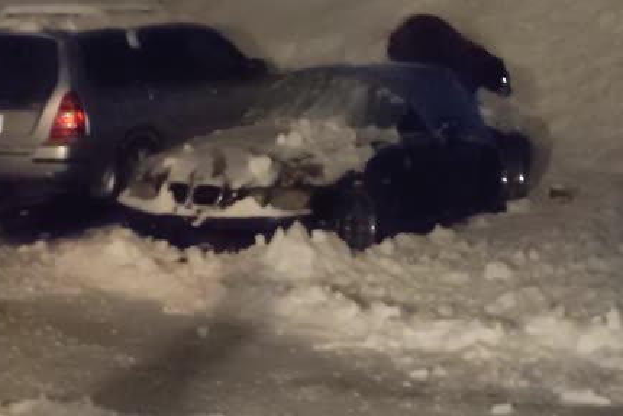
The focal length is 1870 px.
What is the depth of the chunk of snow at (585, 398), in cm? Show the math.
Edge pixels: (559, 398), (611, 400)
Real size ≈ 25.2 cm
Size in the image = √((611 − 559)² + (400 − 398)²) = 52 px
Depth = focal length × real size / size in the image = 1870 × 25.2 / 52 = 906.2 cm
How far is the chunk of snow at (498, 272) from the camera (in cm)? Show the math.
Edge pixels: (483, 271), (513, 271)
Real size ≈ 19.1 cm
Size in the image = 513 − 483 = 30 px
Depth = focal length × real size / size in the image = 1870 × 19.1 / 30 = 1190.6 cm
